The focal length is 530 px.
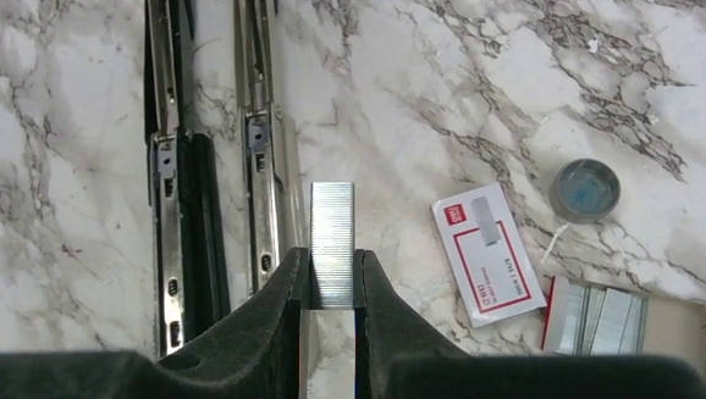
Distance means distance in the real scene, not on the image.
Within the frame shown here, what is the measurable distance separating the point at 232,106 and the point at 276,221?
3.64 inches

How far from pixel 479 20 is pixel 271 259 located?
0.630ft

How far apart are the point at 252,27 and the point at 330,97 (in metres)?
0.061

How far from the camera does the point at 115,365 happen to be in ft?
0.114

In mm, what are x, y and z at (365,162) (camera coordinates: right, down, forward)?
(7, -21, 308)

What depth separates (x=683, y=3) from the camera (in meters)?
0.309

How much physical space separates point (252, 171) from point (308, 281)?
173 millimetres

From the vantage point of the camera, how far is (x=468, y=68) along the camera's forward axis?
31.6 centimetres

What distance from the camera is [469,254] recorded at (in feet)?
0.902

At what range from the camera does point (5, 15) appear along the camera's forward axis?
14.88 inches

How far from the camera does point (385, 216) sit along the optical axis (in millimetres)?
297

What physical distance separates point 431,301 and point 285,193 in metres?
0.100

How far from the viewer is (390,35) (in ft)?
1.080

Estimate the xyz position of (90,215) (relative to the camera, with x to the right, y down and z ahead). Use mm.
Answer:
(-160, 10, 323)

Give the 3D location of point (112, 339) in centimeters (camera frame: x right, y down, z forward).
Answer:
(-13.6, 7.9, 29.9)

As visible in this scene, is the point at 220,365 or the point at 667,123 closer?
the point at 220,365

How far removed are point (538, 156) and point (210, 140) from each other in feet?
0.630

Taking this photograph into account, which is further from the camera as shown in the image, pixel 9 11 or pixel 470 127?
pixel 9 11

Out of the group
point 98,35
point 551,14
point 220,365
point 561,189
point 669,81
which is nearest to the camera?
point 220,365

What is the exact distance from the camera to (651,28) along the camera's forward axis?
1.008 ft

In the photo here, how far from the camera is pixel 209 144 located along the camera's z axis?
1.055 ft

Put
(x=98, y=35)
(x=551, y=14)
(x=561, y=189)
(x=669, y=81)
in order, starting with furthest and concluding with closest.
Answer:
(x=98, y=35)
(x=551, y=14)
(x=669, y=81)
(x=561, y=189)
